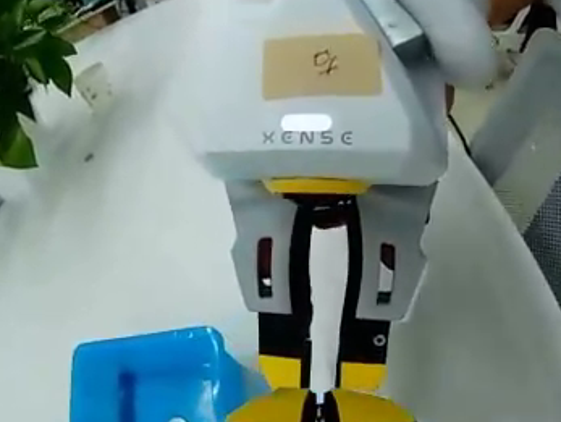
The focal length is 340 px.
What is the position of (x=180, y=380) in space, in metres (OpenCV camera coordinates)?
(-0.078, 0.124, 0.225)

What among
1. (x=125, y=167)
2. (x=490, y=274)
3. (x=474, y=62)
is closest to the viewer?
(x=474, y=62)

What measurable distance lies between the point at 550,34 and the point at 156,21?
3.749ft

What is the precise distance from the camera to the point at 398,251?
130 millimetres

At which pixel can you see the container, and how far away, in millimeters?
(125, 405), 217 millimeters

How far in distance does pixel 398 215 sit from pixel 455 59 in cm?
7.3

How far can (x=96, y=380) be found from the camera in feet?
0.673

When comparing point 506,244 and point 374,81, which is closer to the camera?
point 374,81

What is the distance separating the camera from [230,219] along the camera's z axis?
1.053 feet

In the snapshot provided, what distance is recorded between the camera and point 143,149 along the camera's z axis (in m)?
0.440

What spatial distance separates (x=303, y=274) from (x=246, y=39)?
106 millimetres

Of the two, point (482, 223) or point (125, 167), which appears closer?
point (482, 223)

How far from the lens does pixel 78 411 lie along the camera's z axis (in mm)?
174

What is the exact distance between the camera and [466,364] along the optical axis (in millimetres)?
190

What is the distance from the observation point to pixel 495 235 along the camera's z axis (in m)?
0.249

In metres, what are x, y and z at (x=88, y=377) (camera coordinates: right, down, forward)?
(-0.144, 0.116, 0.198)

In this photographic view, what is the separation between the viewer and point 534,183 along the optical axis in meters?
0.275
